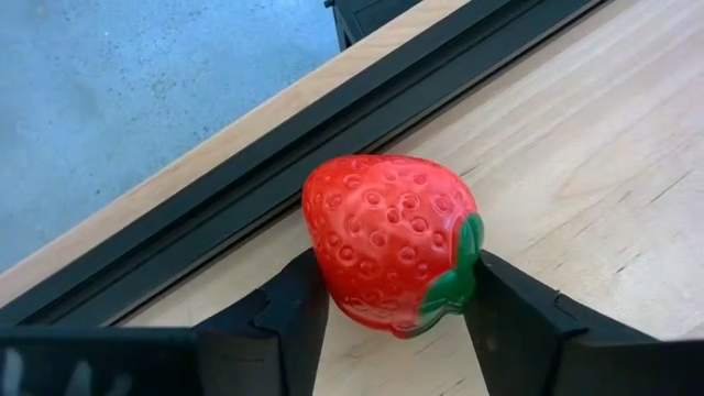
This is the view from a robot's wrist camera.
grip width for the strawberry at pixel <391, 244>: 0.040 meters
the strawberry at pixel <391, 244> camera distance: 0.078 meters
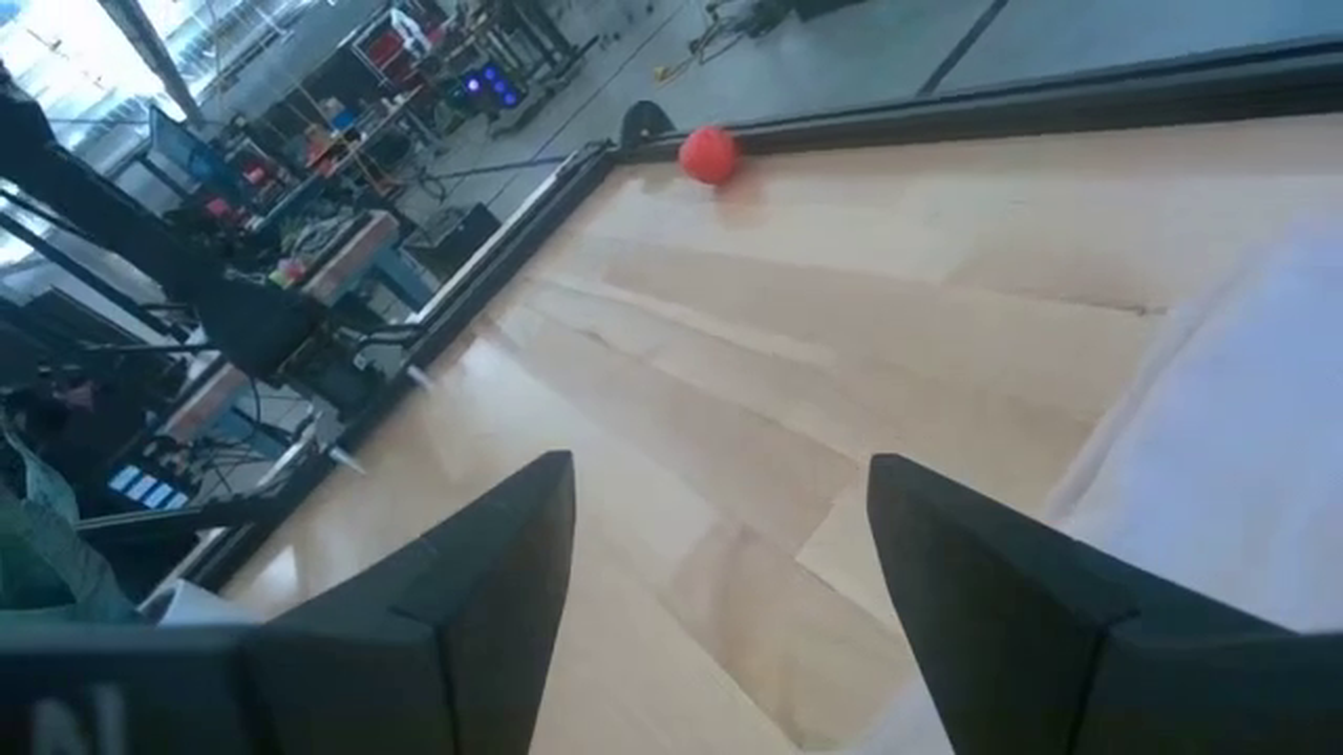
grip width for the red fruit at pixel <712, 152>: 0.044 meters
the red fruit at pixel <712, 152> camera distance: 0.518 meters
